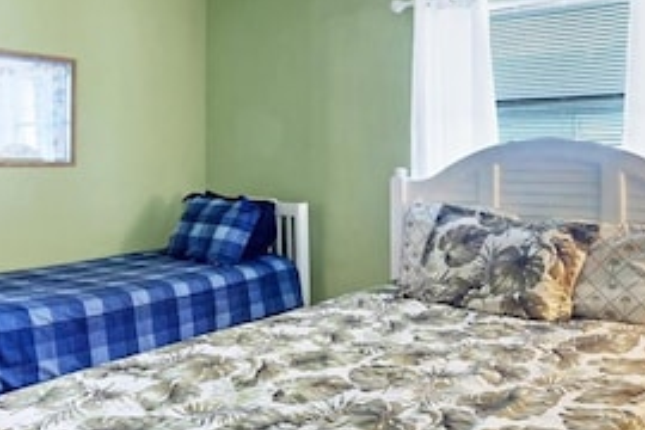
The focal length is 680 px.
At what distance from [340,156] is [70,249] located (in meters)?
1.70

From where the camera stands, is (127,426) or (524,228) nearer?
(127,426)

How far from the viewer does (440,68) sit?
10.9 ft

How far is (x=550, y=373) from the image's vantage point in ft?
6.24

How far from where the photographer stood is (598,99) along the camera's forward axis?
116 inches

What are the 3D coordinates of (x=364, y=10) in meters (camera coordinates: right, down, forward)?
(0.25, -1.17, 3.76)

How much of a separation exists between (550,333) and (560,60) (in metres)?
1.39

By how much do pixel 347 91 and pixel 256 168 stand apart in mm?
908

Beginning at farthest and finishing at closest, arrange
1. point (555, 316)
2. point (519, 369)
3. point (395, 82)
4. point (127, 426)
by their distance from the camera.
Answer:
point (395, 82)
point (555, 316)
point (519, 369)
point (127, 426)

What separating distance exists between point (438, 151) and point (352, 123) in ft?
2.24

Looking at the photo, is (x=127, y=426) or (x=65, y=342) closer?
(x=127, y=426)

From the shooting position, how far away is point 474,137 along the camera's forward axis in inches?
127

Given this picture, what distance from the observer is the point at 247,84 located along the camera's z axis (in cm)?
446

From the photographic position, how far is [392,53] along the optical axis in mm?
3625

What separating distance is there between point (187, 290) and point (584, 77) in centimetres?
216

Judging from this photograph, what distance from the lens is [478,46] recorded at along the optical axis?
10.4 feet

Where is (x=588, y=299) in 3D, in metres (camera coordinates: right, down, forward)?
(0.99, 0.31, 2.47)

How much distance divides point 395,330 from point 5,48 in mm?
2755

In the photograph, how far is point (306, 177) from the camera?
4.12 m

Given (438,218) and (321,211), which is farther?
(321,211)

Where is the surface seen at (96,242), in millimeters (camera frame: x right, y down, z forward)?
(-1361, 149, 4306)

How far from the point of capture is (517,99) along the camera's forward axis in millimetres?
3204

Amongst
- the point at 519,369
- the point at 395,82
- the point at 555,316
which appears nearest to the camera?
the point at 519,369
